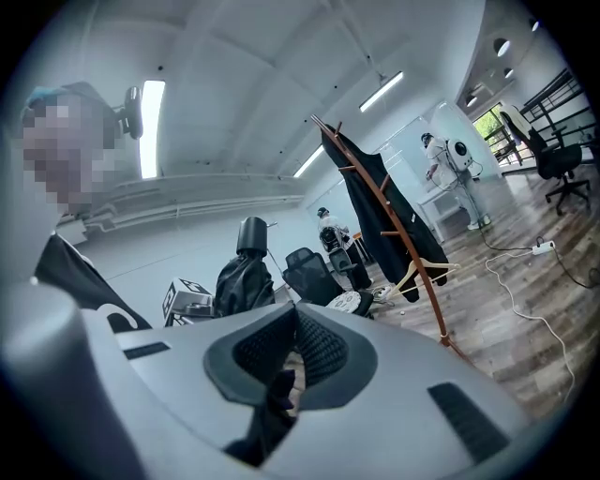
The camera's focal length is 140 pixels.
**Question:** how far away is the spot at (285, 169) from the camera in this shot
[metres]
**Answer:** 4.171 metres.

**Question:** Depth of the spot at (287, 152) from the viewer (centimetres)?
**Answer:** 373.4 centimetres.

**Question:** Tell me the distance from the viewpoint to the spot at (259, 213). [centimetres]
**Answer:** 376.1 centimetres.

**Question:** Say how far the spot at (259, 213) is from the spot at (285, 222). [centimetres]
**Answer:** 86.2 centimetres.

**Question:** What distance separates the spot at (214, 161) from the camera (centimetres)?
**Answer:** 270.2 centimetres.

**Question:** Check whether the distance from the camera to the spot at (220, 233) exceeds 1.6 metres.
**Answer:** Yes.

